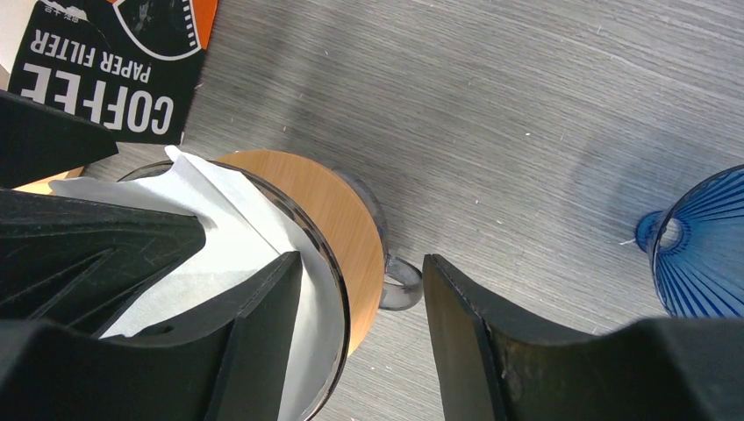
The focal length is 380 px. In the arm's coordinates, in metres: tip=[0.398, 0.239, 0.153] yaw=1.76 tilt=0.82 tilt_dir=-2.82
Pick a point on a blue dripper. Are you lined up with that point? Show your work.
Blue dripper: pixel (703, 254)
Where the gripper would land if lowered vertically: (369, 249)
Error right in the image ~ 0.195 m
Error up in the image ~ -0.013 m
Image right, in the arm's axes = (cos(yaw), sin(yaw)) = (cos(1.76), sin(1.76)) = (-0.188, 0.982)
Image up, in the arm's axes = (-sin(yaw), cos(yaw)) = (-0.982, -0.188)
Move = error right * image right + error up * image up = 0.195 * (-0.188, 0.982) + (-0.013) * (-0.982, -0.188) = (-0.024, 0.194) m
New position = tip + move = (0.398, 0.239) + (-0.024, 0.194) = (0.374, 0.433) m
Length of the move = sqrt((-0.024)**2 + 0.194**2) = 0.195 m
Lined up (within 0.02 m)? 0.195 >= 0.02, so no
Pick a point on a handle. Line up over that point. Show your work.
Handle: pixel (400, 288)
Where the gripper would land if lowered vertically: (369, 249)
Error right in the image ~ 0.012 m
Error up in the image ~ -0.027 m
Image right, in the arm's axes = (cos(yaw), sin(yaw)) = (cos(1.76), sin(1.76)) = (-0.188, 0.982)
Image up, in the arm's axes = (-sin(yaw), cos(yaw)) = (-0.982, -0.188)
Move = error right * image right + error up * image up = 0.012 * (-0.188, 0.982) + (-0.027) * (-0.982, -0.188) = (0.024, 0.017) m
New position = tip + move = (0.398, 0.239) + (0.024, 0.017) = (0.422, 0.256) m
Length of the move = sqrt(0.024**2 + 0.017**2) = 0.029 m
Lined up already (within 0.02 m)? 0.029 >= 0.02, so no
